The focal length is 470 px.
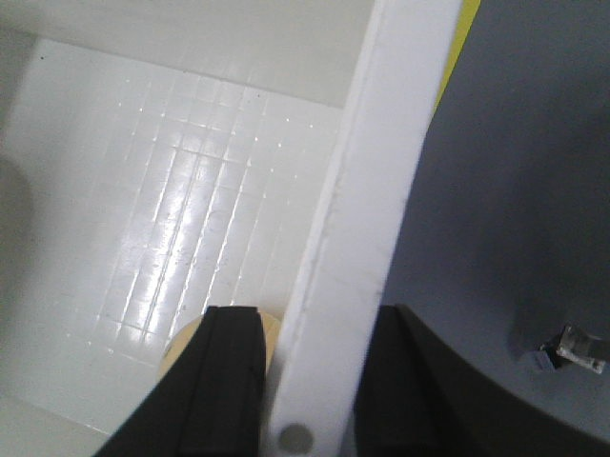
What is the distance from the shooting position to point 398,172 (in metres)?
0.088

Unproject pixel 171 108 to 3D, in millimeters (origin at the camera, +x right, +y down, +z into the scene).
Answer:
(-100, -79, 354)

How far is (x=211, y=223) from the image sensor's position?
32.7 centimetres

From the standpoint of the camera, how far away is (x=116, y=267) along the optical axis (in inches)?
13.22

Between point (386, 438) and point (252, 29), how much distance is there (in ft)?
0.737

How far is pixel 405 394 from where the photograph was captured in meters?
0.091

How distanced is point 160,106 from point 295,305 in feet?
1.010

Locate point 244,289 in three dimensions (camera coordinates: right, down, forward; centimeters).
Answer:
(-4.2, 5.4, 33.0)

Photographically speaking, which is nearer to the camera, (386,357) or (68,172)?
(386,357)

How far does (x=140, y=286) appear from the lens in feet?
1.091

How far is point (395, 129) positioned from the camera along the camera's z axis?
8.9cm

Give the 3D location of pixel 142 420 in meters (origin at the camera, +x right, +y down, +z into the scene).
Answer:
(-0.024, 0.031, 0.071)

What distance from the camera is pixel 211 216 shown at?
1.075ft

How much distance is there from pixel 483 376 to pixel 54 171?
35.2 centimetres

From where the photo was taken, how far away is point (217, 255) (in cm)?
32.9

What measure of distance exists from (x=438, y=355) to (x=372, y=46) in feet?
0.205

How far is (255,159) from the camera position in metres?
0.334

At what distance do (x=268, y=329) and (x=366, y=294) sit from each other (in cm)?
24.4

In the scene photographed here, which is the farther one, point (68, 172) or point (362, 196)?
point (68, 172)

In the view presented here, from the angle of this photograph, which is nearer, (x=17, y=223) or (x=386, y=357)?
(x=386, y=357)

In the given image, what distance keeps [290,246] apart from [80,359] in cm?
16.9
